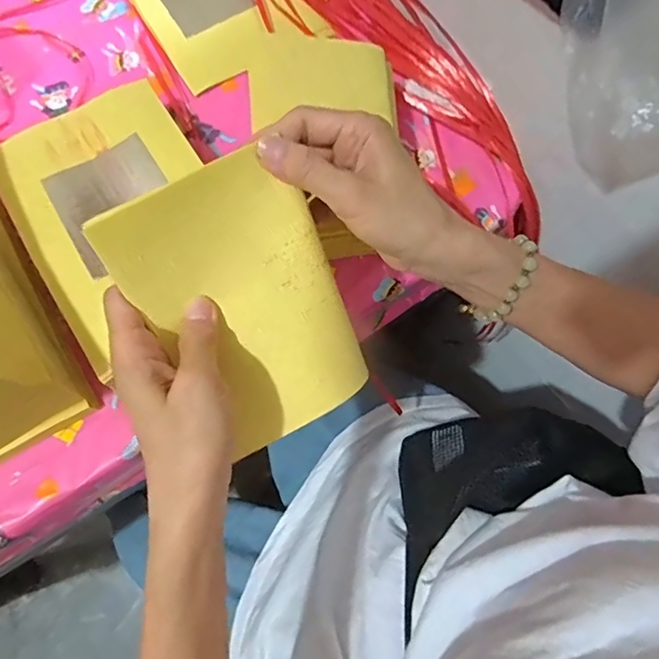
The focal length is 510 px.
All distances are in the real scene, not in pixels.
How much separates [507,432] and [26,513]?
39.6cm

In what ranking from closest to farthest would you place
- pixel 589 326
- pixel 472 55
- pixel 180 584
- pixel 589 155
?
pixel 180 584, pixel 589 326, pixel 589 155, pixel 472 55

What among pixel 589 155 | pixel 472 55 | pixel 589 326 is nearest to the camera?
pixel 589 326

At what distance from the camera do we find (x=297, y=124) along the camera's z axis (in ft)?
0.946

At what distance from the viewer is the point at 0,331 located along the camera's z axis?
0.338 metres

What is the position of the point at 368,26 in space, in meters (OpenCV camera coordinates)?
(0.039, -0.303, 0.513)

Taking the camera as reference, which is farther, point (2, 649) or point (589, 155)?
point (2, 649)

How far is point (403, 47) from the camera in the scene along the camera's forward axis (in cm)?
49.1

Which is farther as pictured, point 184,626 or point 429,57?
point 429,57

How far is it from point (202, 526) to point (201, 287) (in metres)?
0.126

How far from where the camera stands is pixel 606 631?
9.72 inches

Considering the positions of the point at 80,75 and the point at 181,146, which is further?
the point at 80,75

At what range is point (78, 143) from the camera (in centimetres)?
43.5

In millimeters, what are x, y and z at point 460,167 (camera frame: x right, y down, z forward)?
(124, -153, 486)

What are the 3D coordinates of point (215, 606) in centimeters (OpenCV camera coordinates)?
(-6.1, 14.8, 27.5)

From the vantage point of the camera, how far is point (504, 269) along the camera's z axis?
0.995ft

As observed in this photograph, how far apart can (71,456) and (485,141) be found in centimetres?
46.0

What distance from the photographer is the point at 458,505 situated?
42.8 cm

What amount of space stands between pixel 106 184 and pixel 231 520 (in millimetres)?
378

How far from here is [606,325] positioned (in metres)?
0.325

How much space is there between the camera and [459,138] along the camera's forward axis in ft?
1.598

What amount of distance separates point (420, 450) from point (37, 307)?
360 millimetres

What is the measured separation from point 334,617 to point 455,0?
558 mm
